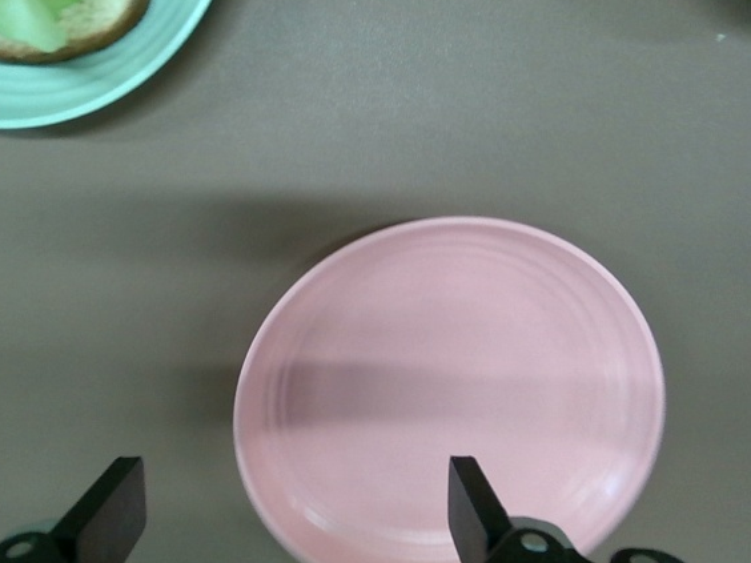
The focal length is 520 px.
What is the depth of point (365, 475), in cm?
26.4
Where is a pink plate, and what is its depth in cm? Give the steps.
Location: (457, 334)
Edge pixels: (236, 448), (656, 351)
Span in the image = sqrt((656 - 236)^2 + (448 - 351)^2) = 431 px
Real span ≈ 19.4 cm
Depth = focal length * real span / span in the image = 520 * 19.4 / 431 = 23.4 cm
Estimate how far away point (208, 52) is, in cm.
22.2
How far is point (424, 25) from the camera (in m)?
0.220
